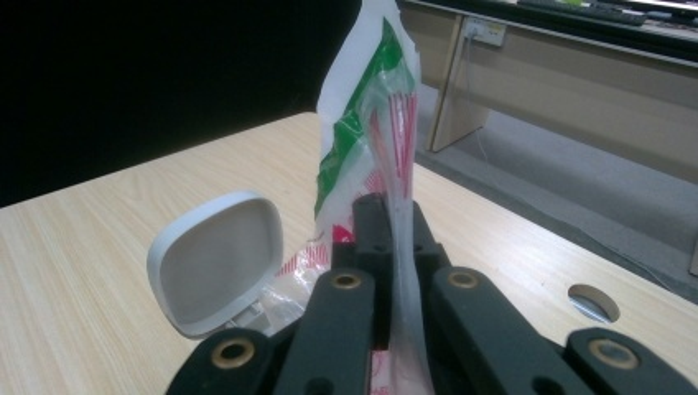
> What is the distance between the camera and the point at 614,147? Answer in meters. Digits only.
1.438
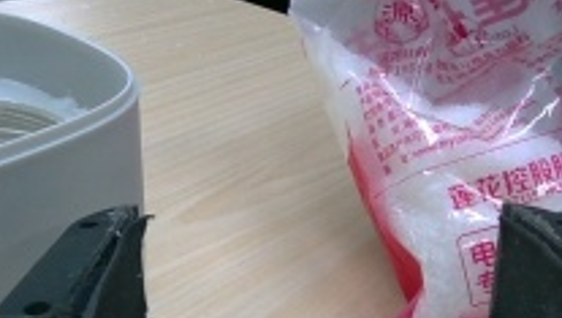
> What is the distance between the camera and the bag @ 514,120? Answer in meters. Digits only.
0.218
